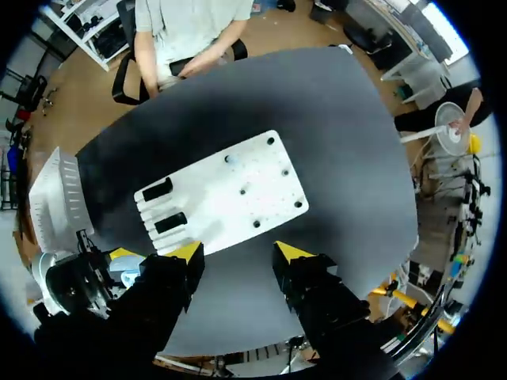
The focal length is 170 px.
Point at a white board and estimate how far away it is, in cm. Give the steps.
Location: (210, 203)
Endpoints: (203, 159), (239, 242)
Size in pixels = √((239 − 203)² + (242 − 159)²) = 90 px
True size ≈ 15.9 cm
Depth = focal length × true size / size in pixels = 170 × 15.9 / 90 = 30.0 cm
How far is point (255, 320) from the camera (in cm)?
28.5
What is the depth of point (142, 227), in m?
0.28
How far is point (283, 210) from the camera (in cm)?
28.7
